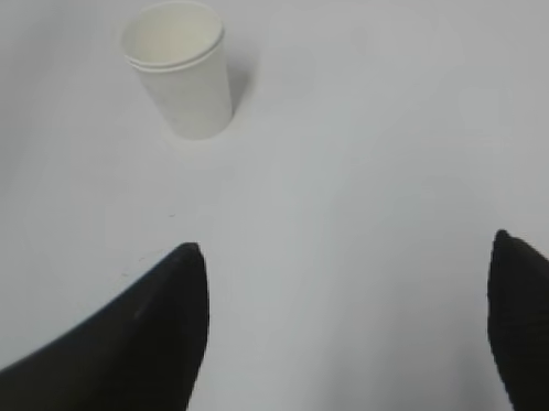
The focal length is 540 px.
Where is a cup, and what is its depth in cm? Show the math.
Pixel: (172, 41)
Opposite edges: (152, 5), (226, 124)
Apparent span = sqrt((226 - 152)**2 + (124 - 5)**2) = 140 px
True span ~ 10.5 cm
Depth = focal length * true span / apparent span = 540 * 10.5 / 140 = 40.5 cm
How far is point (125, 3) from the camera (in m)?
0.56
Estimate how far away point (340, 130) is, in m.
0.45
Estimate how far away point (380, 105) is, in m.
0.47
